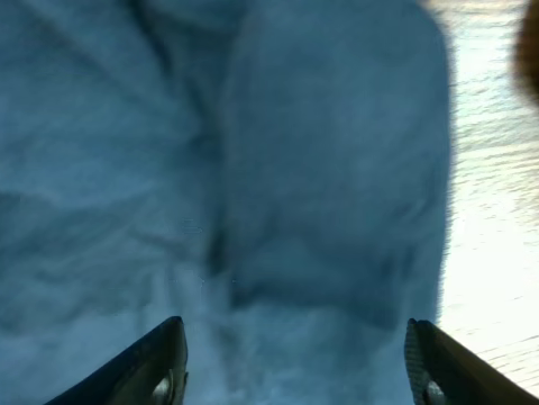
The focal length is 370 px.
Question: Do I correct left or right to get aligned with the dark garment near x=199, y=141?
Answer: left

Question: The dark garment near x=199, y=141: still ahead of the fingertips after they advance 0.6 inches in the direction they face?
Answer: yes

